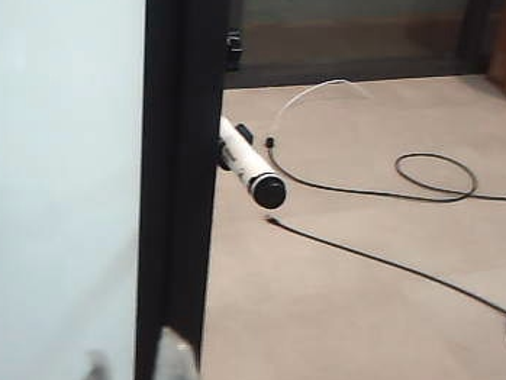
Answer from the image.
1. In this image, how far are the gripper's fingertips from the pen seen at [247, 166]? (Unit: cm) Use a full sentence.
Distance from the claw tips to the pen seen at [247, 166] is estimated at 20.9 cm.
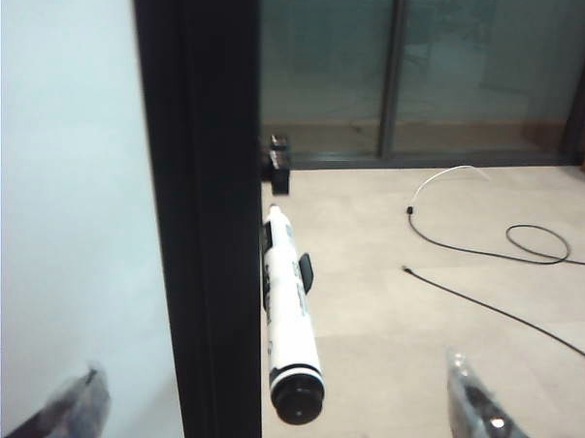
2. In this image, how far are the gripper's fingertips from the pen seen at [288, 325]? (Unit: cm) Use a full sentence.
Distance from the claw tips to the pen seen at [288, 325] is estimated at 5.2 cm.
